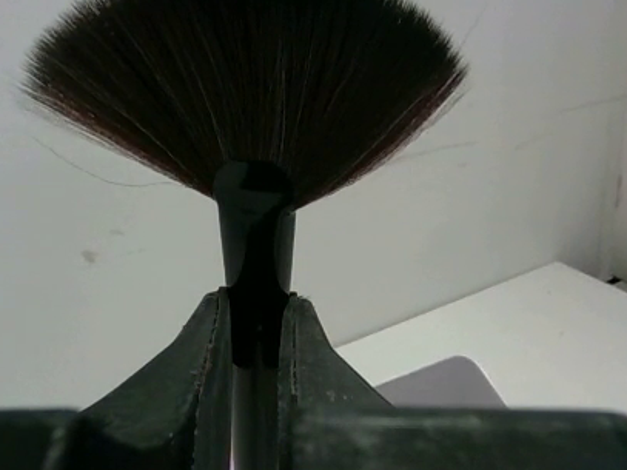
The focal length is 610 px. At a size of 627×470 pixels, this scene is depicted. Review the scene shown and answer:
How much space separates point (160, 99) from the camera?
12.2 centimetres

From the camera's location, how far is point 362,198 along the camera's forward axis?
455 millimetres

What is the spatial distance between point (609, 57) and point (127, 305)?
45.6 cm

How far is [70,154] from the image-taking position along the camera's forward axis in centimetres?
34.2

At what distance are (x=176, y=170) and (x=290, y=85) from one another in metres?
0.032

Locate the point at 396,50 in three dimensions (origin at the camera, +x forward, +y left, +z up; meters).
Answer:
(0.117, -0.016, 0.036)

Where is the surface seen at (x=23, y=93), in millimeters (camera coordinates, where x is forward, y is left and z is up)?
(319, 157, 77)

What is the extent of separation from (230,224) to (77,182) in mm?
249

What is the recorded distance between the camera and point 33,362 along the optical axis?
37.0cm

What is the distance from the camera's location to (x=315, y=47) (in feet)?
0.384

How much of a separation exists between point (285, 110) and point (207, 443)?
0.073 m

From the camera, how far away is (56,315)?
0.367 metres

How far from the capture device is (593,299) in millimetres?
529

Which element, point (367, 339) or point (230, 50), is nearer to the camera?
point (230, 50)

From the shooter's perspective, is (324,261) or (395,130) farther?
(324,261)

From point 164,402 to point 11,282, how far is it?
30.9 centimetres

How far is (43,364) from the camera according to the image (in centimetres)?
37.3

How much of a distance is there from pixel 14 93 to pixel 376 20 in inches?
10.56

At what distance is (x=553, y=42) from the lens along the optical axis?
19.65 inches

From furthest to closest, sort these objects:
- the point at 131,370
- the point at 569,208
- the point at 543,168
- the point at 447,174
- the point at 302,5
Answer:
the point at 569,208 > the point at 543,168 > the point at 447,174 > the point at 131,370 > the point at 302,5

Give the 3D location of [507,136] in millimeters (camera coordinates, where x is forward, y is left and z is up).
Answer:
(508, -162, 82)

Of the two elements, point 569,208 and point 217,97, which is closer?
point 217,97

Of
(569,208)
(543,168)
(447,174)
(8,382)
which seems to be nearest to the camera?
(8,382)
